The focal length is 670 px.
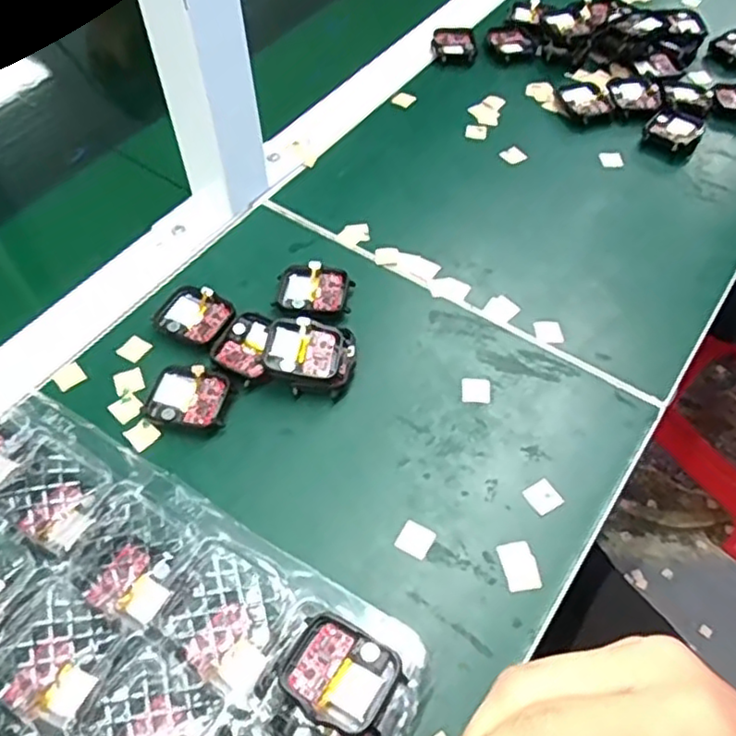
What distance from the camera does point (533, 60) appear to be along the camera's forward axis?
57.6 centimetres

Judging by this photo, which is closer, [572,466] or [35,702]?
[35,702]

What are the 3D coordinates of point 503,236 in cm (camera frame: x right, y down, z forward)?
(9.2, -9.0, 46.1)

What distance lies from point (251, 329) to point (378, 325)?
0.251 ft

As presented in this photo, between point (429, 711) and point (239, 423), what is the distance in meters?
0.174

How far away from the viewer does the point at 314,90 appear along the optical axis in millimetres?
667

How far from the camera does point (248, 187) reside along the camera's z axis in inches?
18.25

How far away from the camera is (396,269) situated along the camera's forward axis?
1.445 feet

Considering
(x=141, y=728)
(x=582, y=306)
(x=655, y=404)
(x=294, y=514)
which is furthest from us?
(x=582, y=306)

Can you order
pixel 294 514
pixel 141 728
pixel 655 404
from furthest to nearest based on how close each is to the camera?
1. pixel 655 404
2. pixel 294 514
3. pixel 141 728

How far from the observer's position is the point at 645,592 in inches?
41.78

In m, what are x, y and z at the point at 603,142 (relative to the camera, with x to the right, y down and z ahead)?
(0.179, -0.171, 0.513)

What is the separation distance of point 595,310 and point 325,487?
8.15 inches

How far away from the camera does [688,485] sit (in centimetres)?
117.7

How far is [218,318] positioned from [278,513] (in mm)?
131

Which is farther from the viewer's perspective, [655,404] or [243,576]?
[655,404]

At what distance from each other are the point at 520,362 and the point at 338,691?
0.689 feet

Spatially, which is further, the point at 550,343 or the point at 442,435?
the point at 550,343

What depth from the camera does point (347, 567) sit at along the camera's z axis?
32.8cm

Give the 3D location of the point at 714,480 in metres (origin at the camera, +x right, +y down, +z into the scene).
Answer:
(0.560, 0.182, 1.087)

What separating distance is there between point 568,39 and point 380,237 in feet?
0.841

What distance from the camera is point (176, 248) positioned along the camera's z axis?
45.1cm

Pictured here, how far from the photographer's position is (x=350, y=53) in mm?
646
